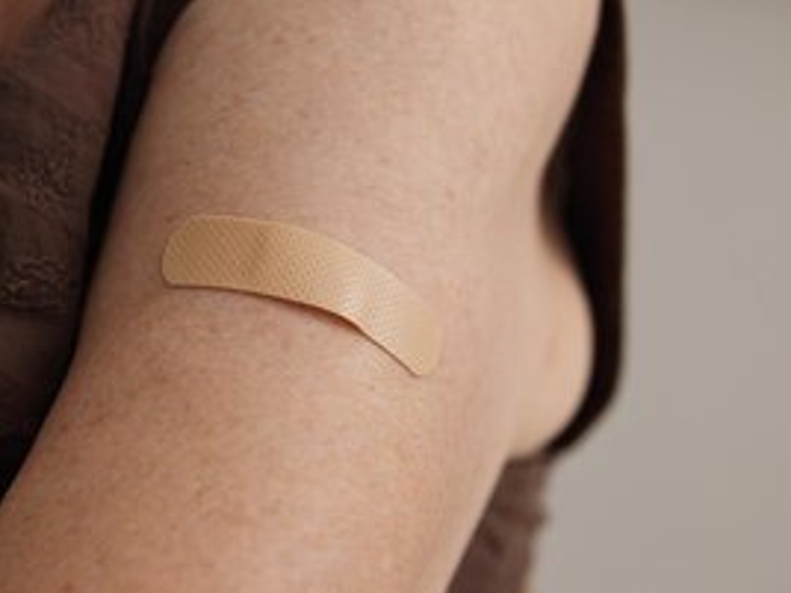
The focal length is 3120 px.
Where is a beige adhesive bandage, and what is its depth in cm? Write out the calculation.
Position in the image: (305, 278)
Opposite edges: (175, 231), (438, 328)
Apparent size = √((438 − 175)² + (328 − 231)²) = 280 px
Actual size ≈ 7.0 cm
Depth = focal length × actual size / apparent size = 3120 × 7.0 / 280 = 78.0 cm
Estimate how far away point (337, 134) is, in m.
0.80
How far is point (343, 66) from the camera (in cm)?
81.2
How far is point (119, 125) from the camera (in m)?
0.87
